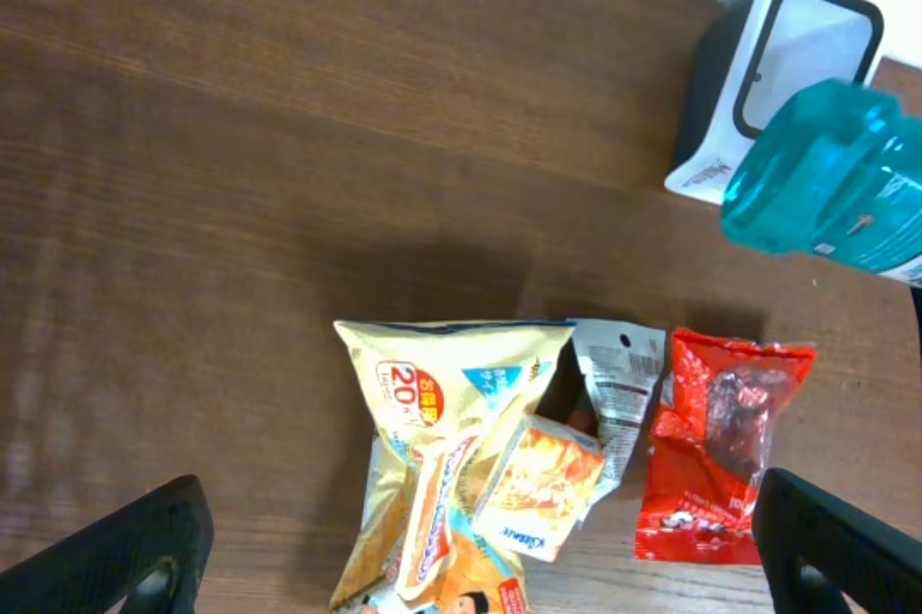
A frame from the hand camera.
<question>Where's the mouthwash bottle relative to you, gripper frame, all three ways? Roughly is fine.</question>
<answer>15cm right / 2cm up / 14cm forward</answer>
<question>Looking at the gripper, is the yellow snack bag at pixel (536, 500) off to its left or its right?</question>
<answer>Right</answer>
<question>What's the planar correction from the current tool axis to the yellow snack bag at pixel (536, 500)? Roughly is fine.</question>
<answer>3cm right / 16cm down</answer>
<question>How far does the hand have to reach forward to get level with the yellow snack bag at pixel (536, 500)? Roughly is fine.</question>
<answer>16cm</answer>
